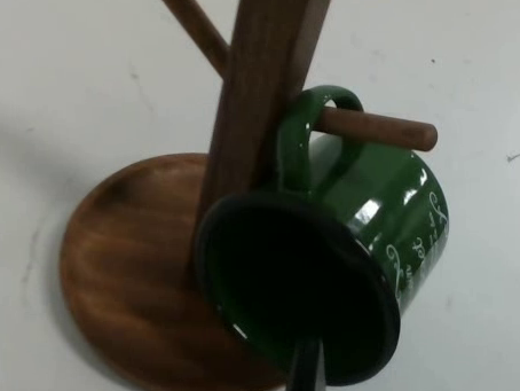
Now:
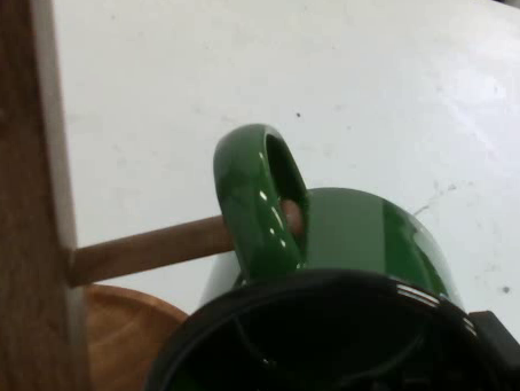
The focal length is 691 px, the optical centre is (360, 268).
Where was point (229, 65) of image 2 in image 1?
[383, 13]
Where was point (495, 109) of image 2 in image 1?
out of view
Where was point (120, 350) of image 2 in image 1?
hidden
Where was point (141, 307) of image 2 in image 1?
hidden
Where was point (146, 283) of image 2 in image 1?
hidden
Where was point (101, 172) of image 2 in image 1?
hidden
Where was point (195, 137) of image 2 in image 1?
[349, 61]
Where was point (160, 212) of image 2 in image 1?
hidden
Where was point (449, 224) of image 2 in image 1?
out of view
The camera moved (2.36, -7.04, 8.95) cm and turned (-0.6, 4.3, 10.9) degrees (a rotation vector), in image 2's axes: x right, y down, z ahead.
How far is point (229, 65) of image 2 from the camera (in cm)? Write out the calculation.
In image 1: (383, 13)
Lens distortion: small
Without the rotation = (383, 13) rotated by (0.6, -4.3, -10.9) degrees = (282, 9)
Shift in y = 9 - 65 = -56 px
Pixels from centre = 9 - 268 = -259 px
Depth = (focal length · move down - pixels from centre · move ahead) / shift = (691 · (-7.04) - (-259) · 8.95) / (-56) = (-4864.64 - (-2318.05)) / (-56) = -2546.59 / (-56) = 45.5 cm
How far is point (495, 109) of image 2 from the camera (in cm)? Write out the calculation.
In image 1: out of view, so can't triangulate
Depth ≈ 50.8 cm
